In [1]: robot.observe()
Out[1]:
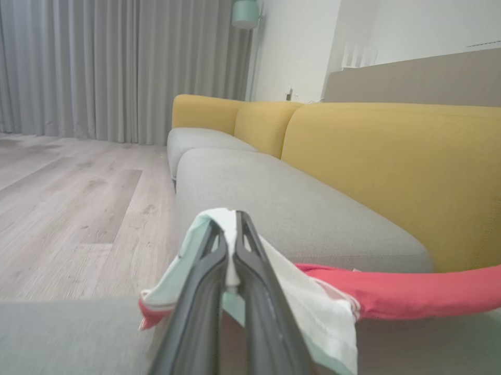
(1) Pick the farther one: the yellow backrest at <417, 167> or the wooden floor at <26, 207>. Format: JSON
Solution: {"value": "wooden floor"}
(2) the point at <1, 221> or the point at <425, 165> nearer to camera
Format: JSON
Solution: {"value": "point at <425, 165>"}
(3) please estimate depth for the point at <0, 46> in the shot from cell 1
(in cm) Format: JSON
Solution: {"value_cm": 252.2}
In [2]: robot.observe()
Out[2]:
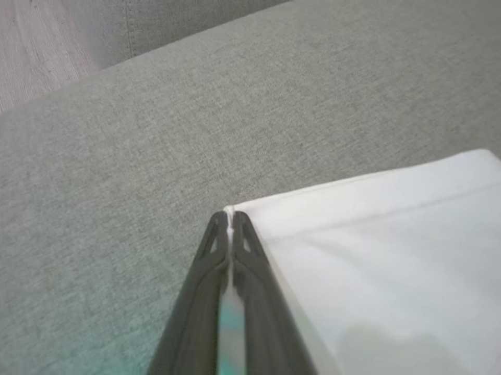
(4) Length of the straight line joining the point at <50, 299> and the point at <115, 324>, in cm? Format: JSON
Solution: {"value_cm": 3.0}
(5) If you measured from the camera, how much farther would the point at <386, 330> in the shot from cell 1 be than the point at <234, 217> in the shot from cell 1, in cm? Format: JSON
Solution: {"value_cm": 17.0}
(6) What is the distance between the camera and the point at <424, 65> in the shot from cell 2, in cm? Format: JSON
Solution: {"value_cm": 15.2}
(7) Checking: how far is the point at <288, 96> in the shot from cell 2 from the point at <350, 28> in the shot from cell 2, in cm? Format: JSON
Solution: {"value_cm": 7.3}
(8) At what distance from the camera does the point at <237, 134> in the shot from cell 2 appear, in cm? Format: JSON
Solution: {"value_cm": 12.7}
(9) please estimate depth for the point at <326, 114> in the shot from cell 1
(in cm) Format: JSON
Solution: {"value_cm": 120.3}
